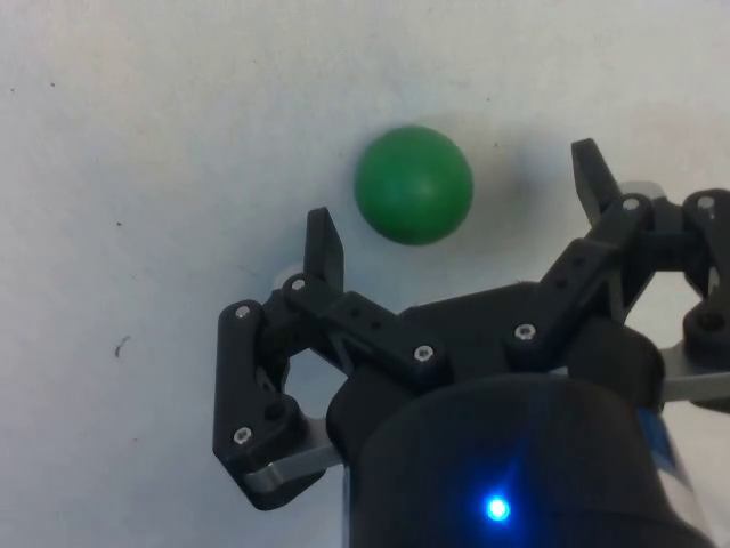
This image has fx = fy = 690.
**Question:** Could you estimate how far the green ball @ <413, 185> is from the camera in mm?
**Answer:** 240 millimetres

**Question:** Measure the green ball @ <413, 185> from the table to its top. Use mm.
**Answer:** 39 millimetres

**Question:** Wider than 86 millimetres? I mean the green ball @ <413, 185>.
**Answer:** No

